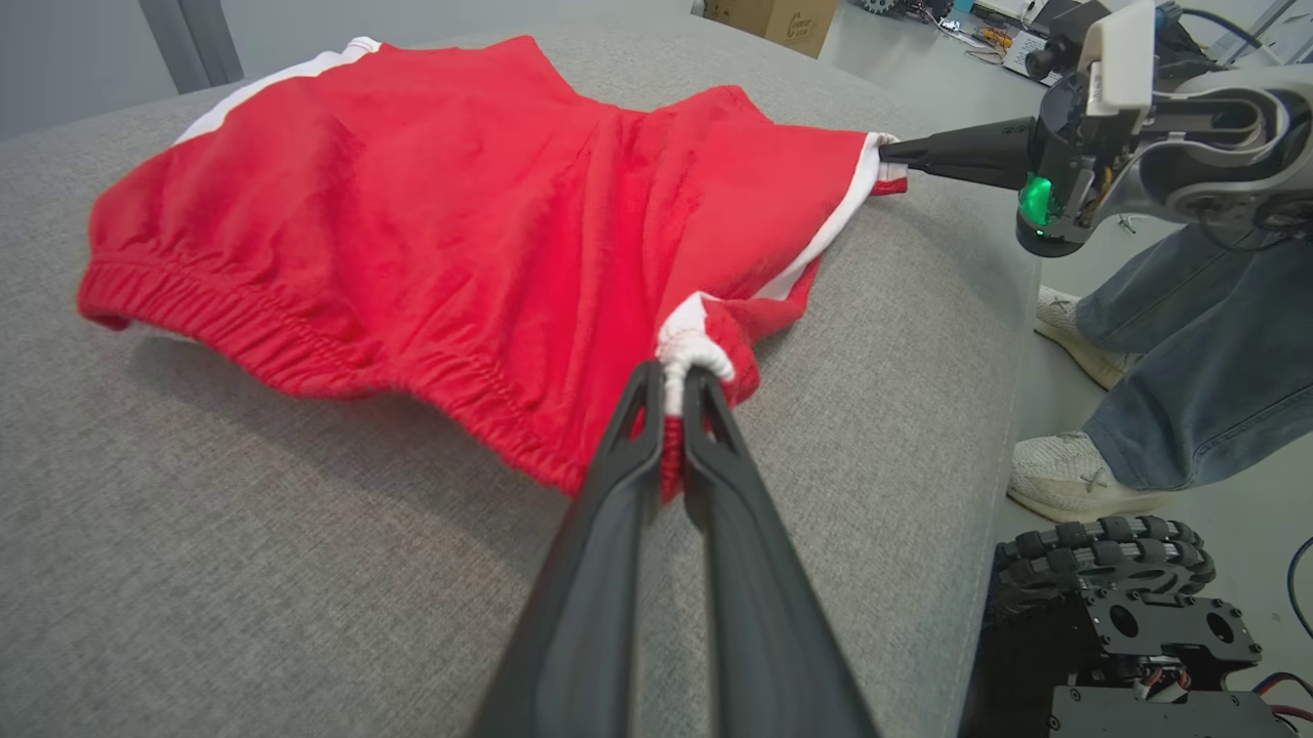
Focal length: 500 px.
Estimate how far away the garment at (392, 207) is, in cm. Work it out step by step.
Physical span: about 21.4 cm
Edge pixels: (179, 139), (775, 329)
Apparent span = sqrt((775 - 179)^2 + (329 - 139)^2) = 626 px
Depth = focal length * physical span / apparent span = 500 * 21.4 / 626 = 17.1 cm
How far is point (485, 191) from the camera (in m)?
0.185
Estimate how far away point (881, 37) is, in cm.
215.6
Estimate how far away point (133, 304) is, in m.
0.126
